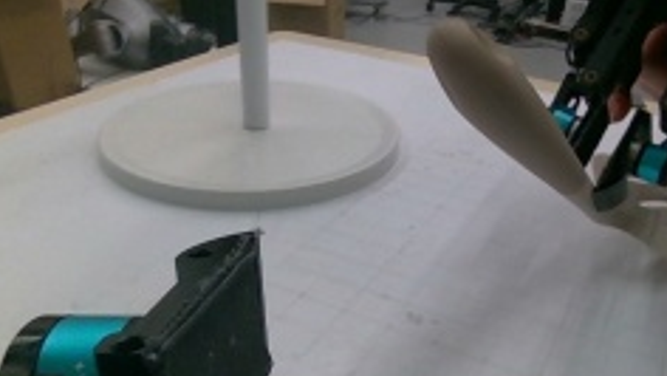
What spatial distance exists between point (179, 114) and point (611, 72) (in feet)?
1.03

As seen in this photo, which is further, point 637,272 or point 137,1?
point 137,1

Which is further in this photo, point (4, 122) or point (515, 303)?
point (4, 122)

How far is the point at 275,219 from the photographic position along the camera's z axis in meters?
0.37

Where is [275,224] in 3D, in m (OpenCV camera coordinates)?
(-0.032, 0.022, 0.360)

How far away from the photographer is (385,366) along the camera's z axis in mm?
256

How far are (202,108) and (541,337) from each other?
1.039ft

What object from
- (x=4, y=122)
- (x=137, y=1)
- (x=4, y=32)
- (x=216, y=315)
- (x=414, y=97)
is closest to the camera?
(x=216, y=315)

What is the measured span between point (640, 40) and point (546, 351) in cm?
14.7

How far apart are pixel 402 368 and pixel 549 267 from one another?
0.381ft

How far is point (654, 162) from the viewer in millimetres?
238

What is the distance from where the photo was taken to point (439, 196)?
15.45 inches

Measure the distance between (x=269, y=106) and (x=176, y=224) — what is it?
6.50 inches

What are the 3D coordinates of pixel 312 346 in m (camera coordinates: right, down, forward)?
(-0.009, 0.069, 0.267)

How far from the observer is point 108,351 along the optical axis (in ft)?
0.23

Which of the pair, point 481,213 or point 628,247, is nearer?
point 628,247

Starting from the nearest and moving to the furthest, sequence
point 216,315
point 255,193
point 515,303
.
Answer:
point 216,315
point 515,303
point 255,193

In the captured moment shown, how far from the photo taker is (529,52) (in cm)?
309.0

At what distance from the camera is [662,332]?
0.894ft

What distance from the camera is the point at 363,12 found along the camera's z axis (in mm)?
3604

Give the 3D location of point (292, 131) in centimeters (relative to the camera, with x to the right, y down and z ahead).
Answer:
(-2.8, -4.0, 45.2)

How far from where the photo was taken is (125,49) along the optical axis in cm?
249.0

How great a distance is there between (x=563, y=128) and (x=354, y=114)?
24.0 centimetres
